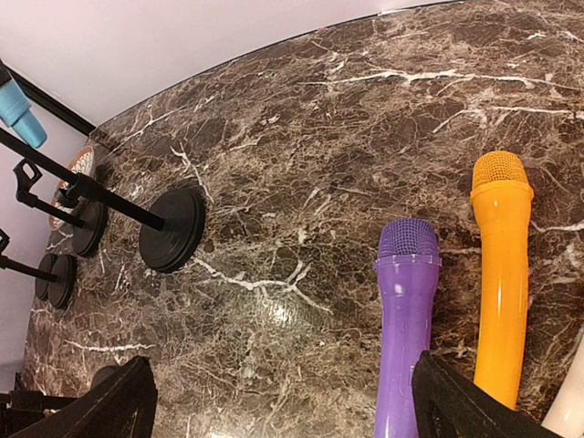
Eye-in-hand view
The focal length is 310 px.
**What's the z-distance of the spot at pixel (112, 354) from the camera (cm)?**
Estimated at 36.3 cm.

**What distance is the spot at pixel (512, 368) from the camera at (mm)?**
Maybe 143 mm.

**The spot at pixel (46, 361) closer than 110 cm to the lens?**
yes

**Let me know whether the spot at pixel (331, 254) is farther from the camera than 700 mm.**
no

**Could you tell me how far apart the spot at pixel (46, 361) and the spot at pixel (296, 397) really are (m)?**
0.554 m

